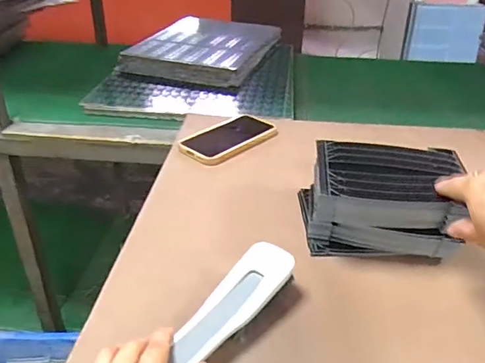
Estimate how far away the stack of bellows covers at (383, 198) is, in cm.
54.4
